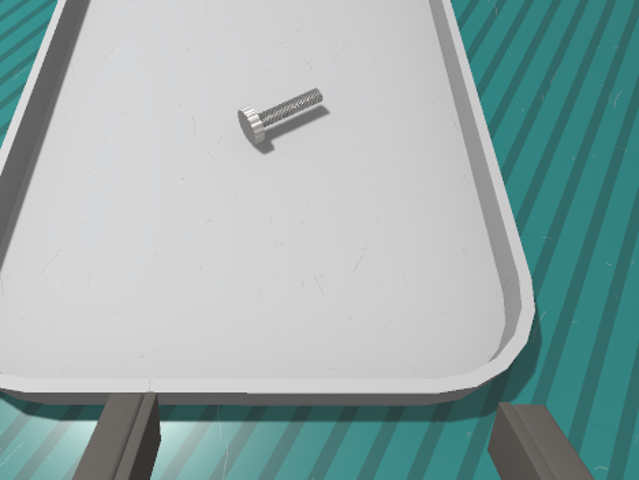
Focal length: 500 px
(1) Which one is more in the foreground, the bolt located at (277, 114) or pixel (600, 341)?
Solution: pixel (600, 341)
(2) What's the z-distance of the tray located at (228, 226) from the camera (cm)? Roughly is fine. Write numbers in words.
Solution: twenty-three centimetres
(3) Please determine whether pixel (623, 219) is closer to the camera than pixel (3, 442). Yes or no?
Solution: no
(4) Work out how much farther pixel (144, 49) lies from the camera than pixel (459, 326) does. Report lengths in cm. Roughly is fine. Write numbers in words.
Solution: seven centimetres
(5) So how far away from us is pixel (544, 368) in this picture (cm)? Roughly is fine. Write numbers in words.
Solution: twenty-one centimetres
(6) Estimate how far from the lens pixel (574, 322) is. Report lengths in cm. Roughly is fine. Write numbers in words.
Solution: twenty-two centimetres
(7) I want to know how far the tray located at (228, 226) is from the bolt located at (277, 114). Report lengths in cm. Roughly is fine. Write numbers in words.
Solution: six centimetres
